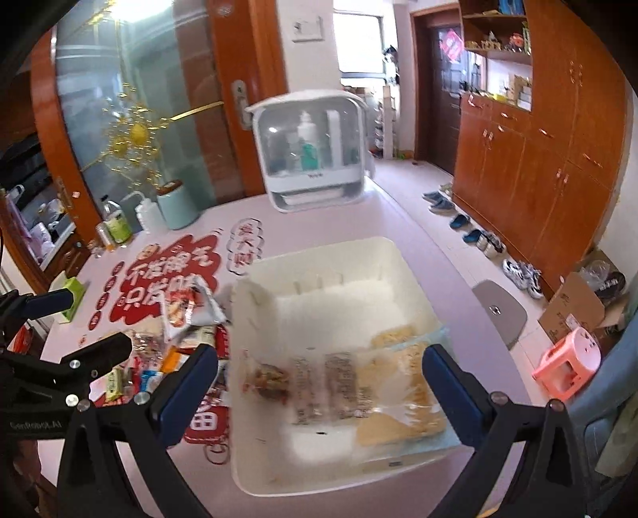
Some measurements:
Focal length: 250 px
Question: Tell me the distance between the camera and the white bin at <330, 259>.
Answer: 367 mm.

Question: Tell me how far into the scene the white cabinet-style box at <311, 159> sits, measured from the camera.
Answer: Maybe 531 mm.

Question: Estimate depth: the surface at <160, 207>.
Answer: Maybe 582 mm.

Question: Now determine: the surface at <361, 73> or the surface at <316, 440>, which is farther from the camera?
Answer: The surface at <361, 73>.

Question: Need depth of the surface at <426, 280> from the camera.
Answer: Maybe 397 mm.

Question: I want the one farther from the camera, the surface at <315, 177> or the surface at <361, 271>.
Answer: The surface at <315, 177> lies farther out.

Question: Where along the depth axis is the surface at <323, 114>, counting from the camera?
Answer: The camera is 465 mm from the surface at <323, 114>.

